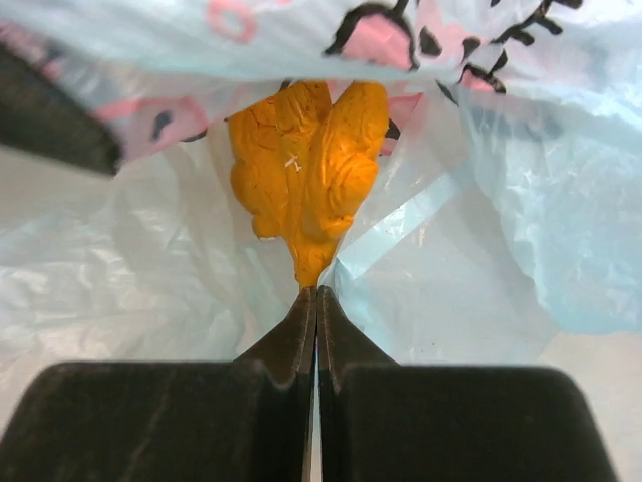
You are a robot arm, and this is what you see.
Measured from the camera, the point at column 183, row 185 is 20.4 cm away.
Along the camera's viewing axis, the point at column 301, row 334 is 9.7 cm out.
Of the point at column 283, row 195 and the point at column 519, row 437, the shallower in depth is the point at column 519, row 437.
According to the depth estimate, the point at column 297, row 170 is 13.8 cm from the camera.
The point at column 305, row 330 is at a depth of 10.0 cm.
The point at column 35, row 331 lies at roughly 19.5 cm from the camera.
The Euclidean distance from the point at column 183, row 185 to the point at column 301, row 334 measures 13.7 cm.
